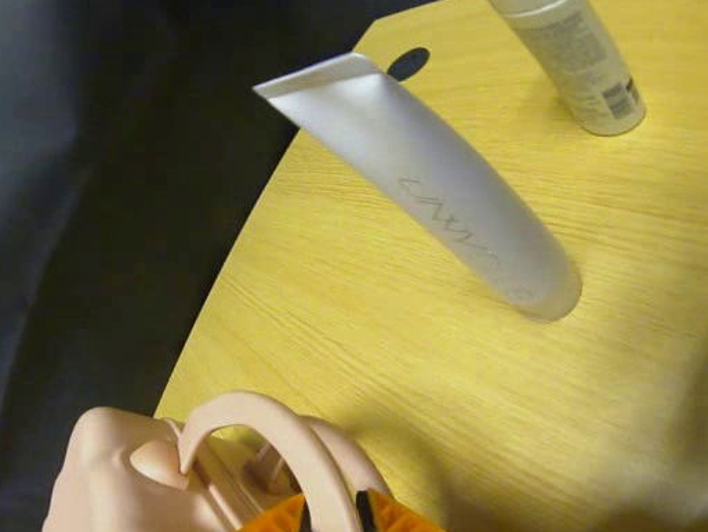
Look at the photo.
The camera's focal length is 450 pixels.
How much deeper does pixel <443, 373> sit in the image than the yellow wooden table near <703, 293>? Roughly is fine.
around 72 mm
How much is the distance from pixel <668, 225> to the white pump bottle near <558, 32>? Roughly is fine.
around 117 mm
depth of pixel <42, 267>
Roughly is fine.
around 319 mm
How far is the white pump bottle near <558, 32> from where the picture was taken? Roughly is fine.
around 154 mm
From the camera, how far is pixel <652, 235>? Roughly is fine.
around 182 mm
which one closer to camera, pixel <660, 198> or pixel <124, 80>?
pixel <660, 198>
